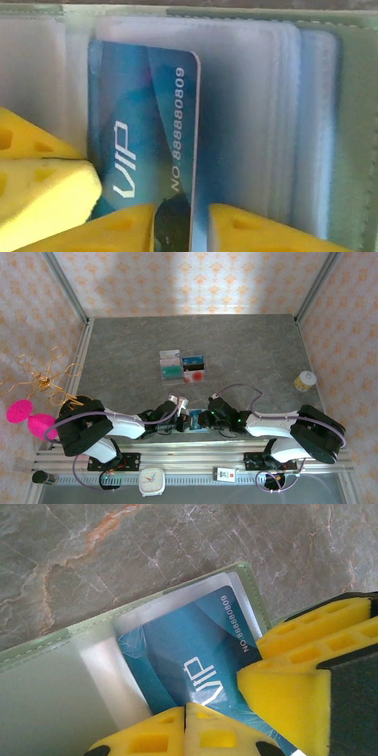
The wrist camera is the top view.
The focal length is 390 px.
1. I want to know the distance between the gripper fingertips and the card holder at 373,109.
About 5.0 centimetres straight-line.
